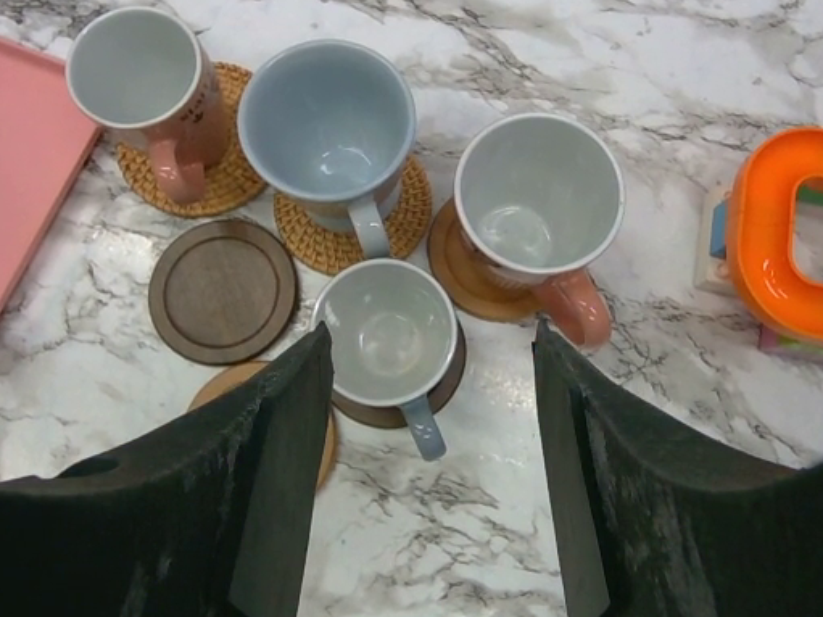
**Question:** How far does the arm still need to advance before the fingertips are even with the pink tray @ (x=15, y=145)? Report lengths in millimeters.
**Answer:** about 235 mm

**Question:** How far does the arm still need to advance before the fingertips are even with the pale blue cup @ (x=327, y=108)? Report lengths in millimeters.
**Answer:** about 211 mm

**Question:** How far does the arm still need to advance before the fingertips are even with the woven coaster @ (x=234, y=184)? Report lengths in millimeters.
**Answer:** about 214 mm

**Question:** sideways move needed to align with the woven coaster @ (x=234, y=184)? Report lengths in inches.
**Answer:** left 5.3 in

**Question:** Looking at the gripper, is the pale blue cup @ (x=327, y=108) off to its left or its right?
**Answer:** left

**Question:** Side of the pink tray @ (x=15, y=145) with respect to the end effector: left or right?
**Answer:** left

